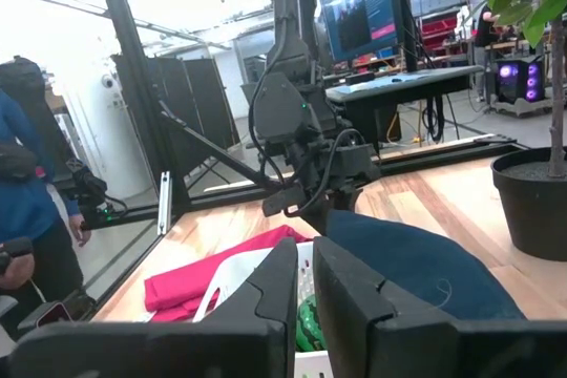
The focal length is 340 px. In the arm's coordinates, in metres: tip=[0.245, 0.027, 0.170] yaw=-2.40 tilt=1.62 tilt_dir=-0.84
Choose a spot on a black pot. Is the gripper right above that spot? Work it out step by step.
Black pot: at (554, 209)
Where the gripper would land: below the image
Gap right in the image: about 0.261 m
Gap up in the image: about 0.223 m
Image right, in the arm's axes = (cos(yaw), sin(yaw)) = (cos(-2.40), sin(-2.40)) = (-0.737, -0.675)
Image up, in the arm's axes = (-sin(yaw), cos(yaw)) = (0.675, -0.737)
Move = gap right * image right + gap up * image up = 0.261 * (-0.737, -0.675) + 0.223 * (0.675, -0.737) = (-0.042, -0.341) m
New position = tip + move = (0.245, 0.027) + (-0.042, -0.341) = (0.203, -0.314) m
Length of the move = sqrt((-0.042)^2 + (-0.341)^2) = 0.344 m
Lined up (within 0.02 m)? 0.344 >= 0.02, so no
